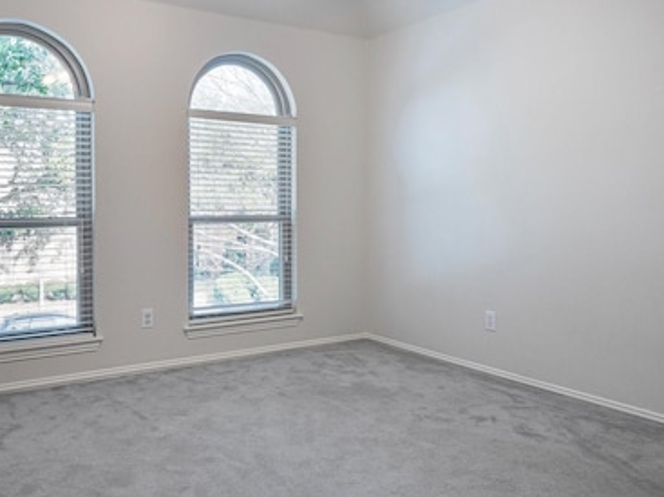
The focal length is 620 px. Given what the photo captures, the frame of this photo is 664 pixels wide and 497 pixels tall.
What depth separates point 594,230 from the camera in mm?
3653

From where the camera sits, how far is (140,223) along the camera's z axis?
4.07m

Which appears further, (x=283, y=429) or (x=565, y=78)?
(x=565, y=78)

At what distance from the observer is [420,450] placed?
290cm

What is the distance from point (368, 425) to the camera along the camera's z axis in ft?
10.5

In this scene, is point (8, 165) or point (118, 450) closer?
point (118, 450)

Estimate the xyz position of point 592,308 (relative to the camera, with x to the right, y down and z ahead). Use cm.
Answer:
(147, 33, 369)

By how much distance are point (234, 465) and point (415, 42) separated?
132 inches

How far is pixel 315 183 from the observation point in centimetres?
493

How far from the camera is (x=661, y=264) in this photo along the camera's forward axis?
11.0ft

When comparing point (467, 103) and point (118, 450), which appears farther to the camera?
point (467, 103)

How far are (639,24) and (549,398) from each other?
212 cm

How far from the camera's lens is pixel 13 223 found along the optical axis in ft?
11.9

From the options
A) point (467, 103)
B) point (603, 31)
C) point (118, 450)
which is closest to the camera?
point (118, 450)

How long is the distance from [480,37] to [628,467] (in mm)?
2747

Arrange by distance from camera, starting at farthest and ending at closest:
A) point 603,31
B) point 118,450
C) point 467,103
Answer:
1. point 467,103
2. point 603,31
3. point 118,450

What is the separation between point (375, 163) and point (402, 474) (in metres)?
2.97

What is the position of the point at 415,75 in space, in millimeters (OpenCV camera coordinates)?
(622, -1322, 4703)

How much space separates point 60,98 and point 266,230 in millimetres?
1796

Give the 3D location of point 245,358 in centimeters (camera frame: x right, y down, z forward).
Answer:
(-64, 80, 450)

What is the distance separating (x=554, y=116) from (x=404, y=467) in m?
2.29

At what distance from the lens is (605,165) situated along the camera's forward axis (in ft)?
11.7

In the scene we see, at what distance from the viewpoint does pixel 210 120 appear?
442 cm
